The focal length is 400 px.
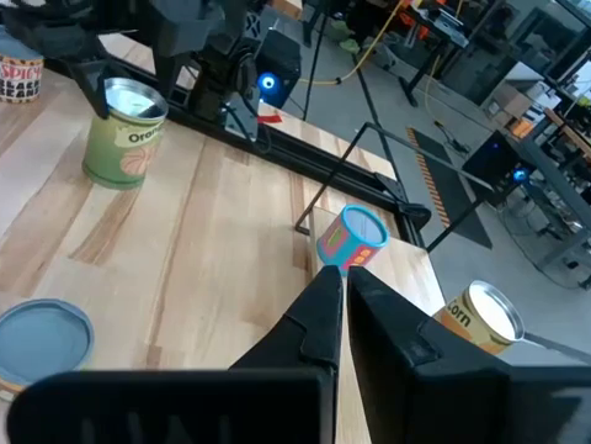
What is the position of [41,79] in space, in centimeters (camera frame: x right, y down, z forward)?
(-32.5, -18.2, 52.4)

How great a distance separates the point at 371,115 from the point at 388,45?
152.1 cm

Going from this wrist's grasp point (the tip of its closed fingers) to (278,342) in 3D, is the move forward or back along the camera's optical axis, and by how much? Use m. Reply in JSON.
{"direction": "back", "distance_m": 0.042}

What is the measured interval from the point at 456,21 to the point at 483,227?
2296 mm

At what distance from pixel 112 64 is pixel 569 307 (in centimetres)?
315.1

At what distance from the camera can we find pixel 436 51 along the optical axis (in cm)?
432.7

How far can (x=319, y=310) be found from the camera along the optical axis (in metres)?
0.078

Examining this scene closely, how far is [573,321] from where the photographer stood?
2572 millimetres

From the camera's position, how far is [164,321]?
0.373m

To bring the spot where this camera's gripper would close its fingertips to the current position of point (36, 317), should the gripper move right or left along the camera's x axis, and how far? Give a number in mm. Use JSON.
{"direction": "left", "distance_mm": 203}

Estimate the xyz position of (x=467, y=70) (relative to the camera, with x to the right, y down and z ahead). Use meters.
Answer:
(2.031, -1.782, 4.631)

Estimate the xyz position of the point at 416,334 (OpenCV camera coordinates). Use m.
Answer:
(0.021, 0.019, 0.067)

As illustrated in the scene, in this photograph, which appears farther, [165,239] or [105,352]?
[165,239]

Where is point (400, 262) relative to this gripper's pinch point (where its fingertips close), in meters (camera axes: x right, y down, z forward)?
(0.130, 0.037, 0.438)

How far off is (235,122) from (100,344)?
38.6 centimetres

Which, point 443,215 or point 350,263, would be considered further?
point 443,215

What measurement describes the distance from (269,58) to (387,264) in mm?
1674

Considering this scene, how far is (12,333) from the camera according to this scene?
28.3cm

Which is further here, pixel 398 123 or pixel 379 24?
pixel 379 24

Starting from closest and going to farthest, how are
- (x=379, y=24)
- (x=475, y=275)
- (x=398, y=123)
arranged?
(x=475, y=275)
(x=398, y=123)
(x=379, y=24)

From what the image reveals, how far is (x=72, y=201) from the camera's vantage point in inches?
16.42

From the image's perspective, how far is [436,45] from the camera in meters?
4.403

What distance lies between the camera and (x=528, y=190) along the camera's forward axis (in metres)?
3.304

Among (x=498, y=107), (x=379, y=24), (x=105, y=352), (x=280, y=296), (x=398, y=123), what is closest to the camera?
(x=105, y=352)

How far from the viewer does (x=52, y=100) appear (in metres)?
0.506

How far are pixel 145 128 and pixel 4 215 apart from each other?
0.148 metres

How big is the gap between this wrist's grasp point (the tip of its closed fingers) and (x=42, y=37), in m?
0.311
